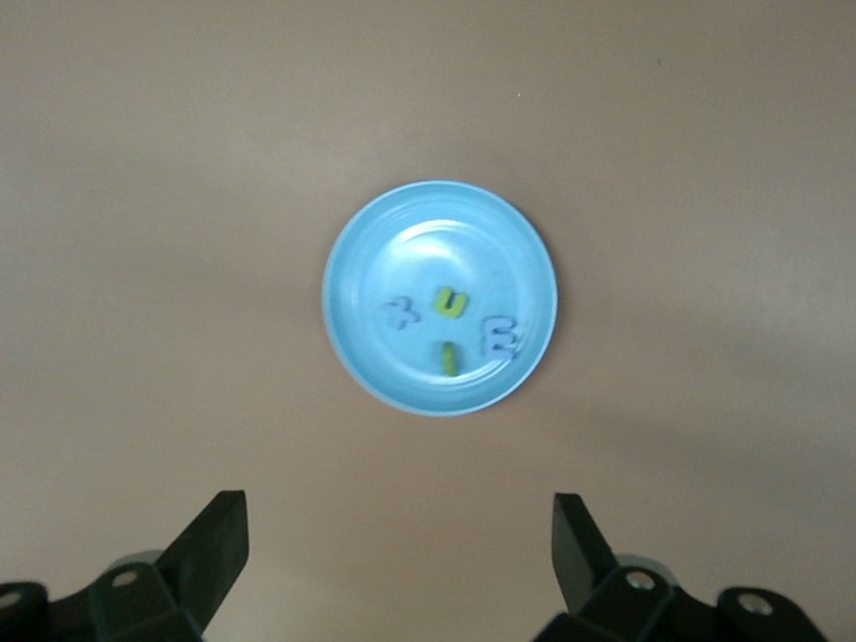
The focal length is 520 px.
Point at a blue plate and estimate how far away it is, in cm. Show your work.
Position in the image: (442, 277)
Edges: (387, 193), (492, 403)
Apparent span = √((492 − 387)² + (403 − 193)²) = 235 px
Real span ≈ 19.8 cm
Depth = focal length × real span ÷ apparent span = 520 × 19.8 ÷ 235 = 43.8 cm
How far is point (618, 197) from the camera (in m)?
0.422
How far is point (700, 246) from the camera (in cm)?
41.6
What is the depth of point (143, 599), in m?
0.097
